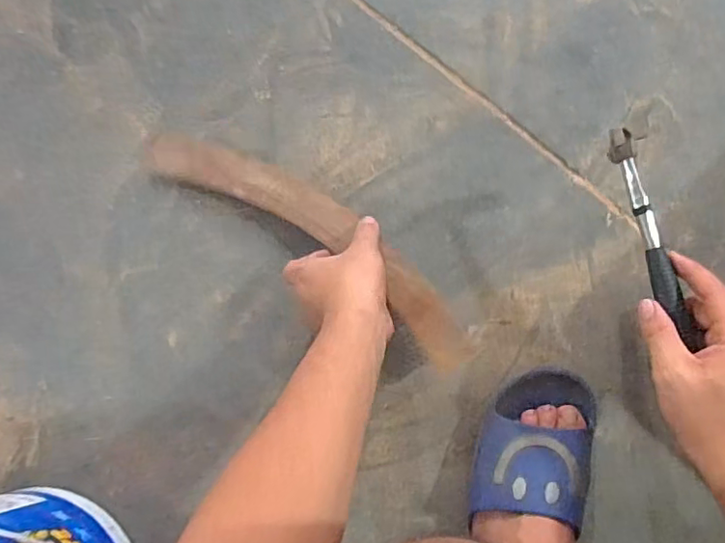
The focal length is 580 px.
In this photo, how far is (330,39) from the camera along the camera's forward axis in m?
0.707

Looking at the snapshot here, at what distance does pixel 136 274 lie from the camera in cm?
72.4

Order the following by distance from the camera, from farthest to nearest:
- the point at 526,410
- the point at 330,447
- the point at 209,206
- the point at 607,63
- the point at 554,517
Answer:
the point at 209,206, the point at 607,63, the point at 526,410, the point at 554,517, the point at 330,447

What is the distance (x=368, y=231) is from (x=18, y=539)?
431 millimetres

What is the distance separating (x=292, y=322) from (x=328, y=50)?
1.043 ft

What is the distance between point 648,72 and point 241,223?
47.8cm

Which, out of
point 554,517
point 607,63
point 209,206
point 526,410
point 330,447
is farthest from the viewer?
point 209,206

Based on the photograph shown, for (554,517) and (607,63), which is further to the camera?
(607,63)

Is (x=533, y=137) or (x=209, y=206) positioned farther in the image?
(x=209, y=206)

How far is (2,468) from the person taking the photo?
0.723 metres

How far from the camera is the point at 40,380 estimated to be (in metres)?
0.729

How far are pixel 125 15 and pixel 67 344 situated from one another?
1.327 feet

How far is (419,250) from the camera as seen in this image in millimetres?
643

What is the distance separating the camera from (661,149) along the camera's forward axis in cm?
60.6

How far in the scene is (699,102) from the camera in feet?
1.979

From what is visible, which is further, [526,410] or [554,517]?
[526,410]

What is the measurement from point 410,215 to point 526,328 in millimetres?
178

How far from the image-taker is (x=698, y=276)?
444 millimetres

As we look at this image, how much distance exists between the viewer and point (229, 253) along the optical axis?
69.3 cm

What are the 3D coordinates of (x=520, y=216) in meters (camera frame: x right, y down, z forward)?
(0.175, -0.060, 0.632)

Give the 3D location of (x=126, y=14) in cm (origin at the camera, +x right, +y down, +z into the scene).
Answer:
(-28.1, -30.9, 77.1)

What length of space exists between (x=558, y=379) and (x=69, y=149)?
628 mm

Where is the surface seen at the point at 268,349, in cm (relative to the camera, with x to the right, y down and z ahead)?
(-10.3, 8.9, 66.7)
